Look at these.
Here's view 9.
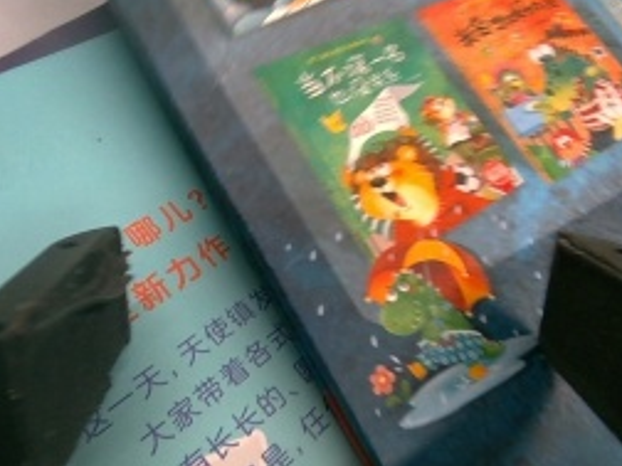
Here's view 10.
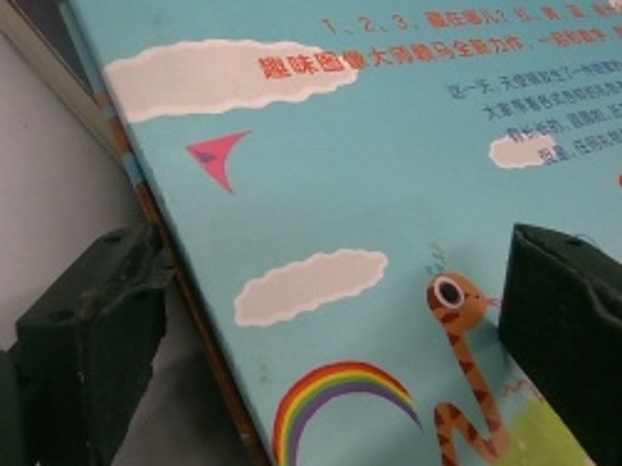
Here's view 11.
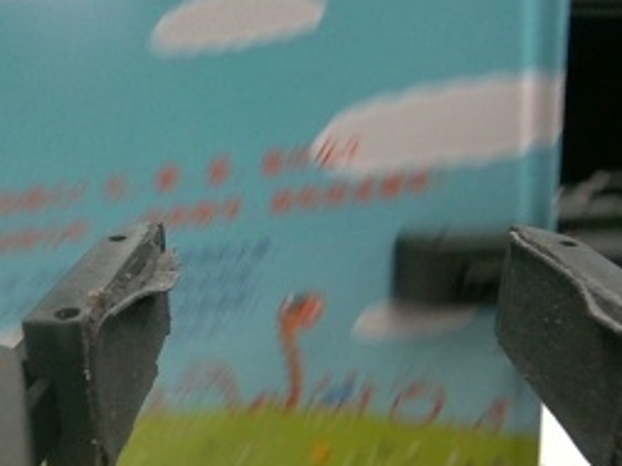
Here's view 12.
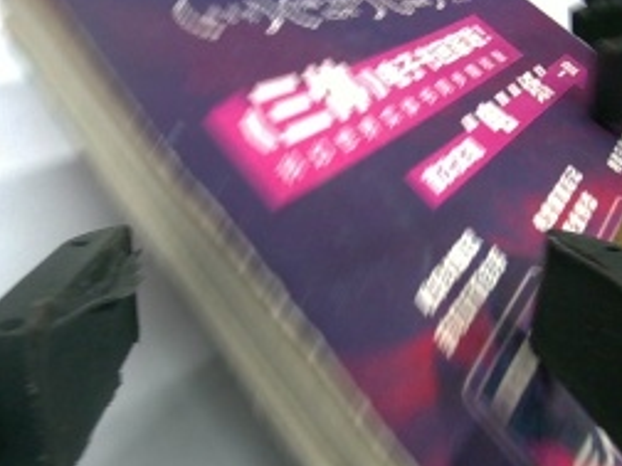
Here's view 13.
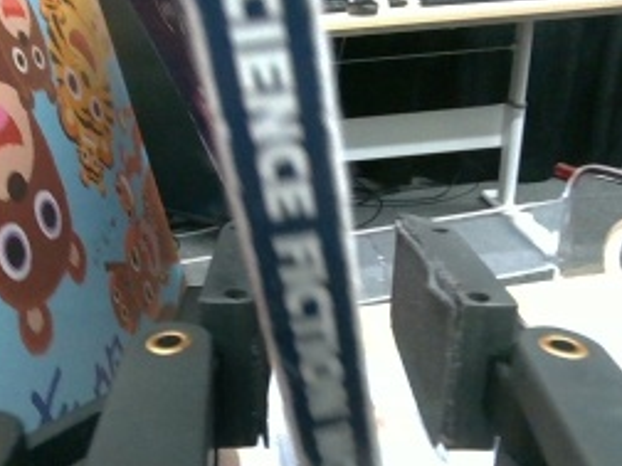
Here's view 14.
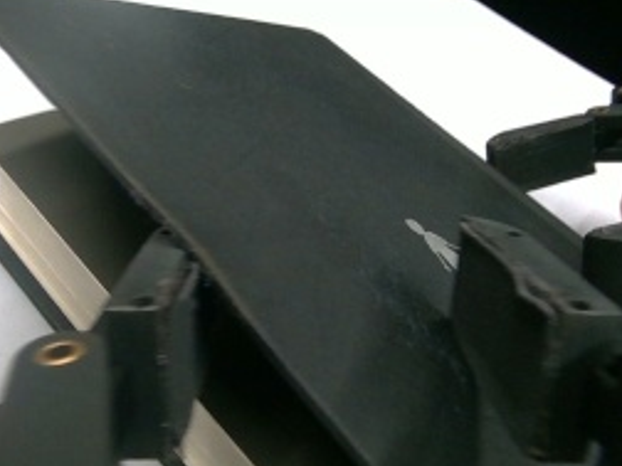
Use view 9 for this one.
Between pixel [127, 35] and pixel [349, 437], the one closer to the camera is pixel [349, 437].
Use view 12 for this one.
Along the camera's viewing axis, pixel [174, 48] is 11.8cm out.
